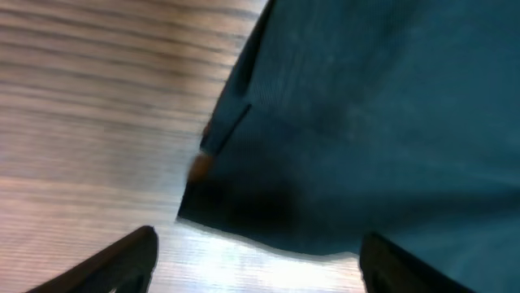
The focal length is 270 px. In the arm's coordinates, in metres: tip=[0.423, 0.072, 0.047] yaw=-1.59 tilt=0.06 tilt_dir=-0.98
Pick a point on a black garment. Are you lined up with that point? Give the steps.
Black garment: at (361, 141)
Going straight down, the gripper lands at: (254, 168)
Offset right in the picture ≈ 0.056 m
Offset up in the picture ≈ 0.016 m
Picture right, in the arm's axes = (cos(yaw), sin(yaw)) = (cos(-1.59), sin(-1.59)) = (-0.019, -1.000)
Picture up, in the arm's axes = (-sin(yaw), cos(yaw)) = (1.000, -0.019)
Move = offset right × picture right + offset up × picture up = 0.056 × (-0.019, -1.000) + 0.016 × (1.000, -0.019) = (0.015, -0.056) m
Goal = tip + move = (0.423, 0.072) + (0.015, -0.056) = (0.438, 0.016) m
Distance to move = √(0.015² + (-0.056)²) = 0.058 m
Lined up (within 0.02 m)? 0.058 ≥ 0.02, so no
